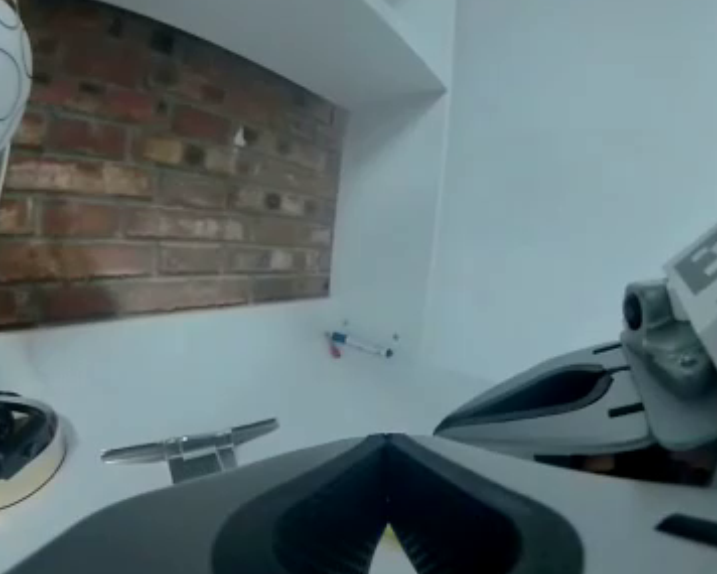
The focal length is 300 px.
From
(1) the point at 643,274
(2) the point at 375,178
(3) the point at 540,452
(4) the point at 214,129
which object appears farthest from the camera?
(2) the point at 375,178

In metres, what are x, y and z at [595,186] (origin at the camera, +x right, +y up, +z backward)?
(0.357, 0.154, -0.374)

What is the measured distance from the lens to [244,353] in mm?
510

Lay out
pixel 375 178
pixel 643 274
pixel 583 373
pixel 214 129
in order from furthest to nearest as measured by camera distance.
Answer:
pixel 375 178 > pixel 214 129 > pixel 643 274 > pixel 583 373

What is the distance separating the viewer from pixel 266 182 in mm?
582

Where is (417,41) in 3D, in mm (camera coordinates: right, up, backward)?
(85, 375, -383)

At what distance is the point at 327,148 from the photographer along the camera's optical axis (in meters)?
0.69

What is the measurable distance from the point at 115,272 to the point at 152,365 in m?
0.15

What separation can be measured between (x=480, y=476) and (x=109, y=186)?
536 millimetres

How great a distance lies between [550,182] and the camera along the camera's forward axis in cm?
41.3

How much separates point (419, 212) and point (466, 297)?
17.4 cm

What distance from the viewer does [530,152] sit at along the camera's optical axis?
0.42 meters

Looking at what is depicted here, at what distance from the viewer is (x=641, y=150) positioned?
326mm

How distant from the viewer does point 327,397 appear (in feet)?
1.29

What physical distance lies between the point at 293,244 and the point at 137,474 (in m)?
0.52

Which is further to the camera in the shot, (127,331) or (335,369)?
(335,369)

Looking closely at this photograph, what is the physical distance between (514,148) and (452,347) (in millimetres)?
362

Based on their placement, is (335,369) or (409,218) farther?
(409,218)

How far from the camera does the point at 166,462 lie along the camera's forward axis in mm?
231

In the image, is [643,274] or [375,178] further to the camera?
[375,178]

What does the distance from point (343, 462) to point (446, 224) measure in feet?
1.61

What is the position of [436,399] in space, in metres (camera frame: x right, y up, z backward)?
(0.108, -0.160, -0.405)

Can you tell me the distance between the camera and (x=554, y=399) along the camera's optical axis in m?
0.14
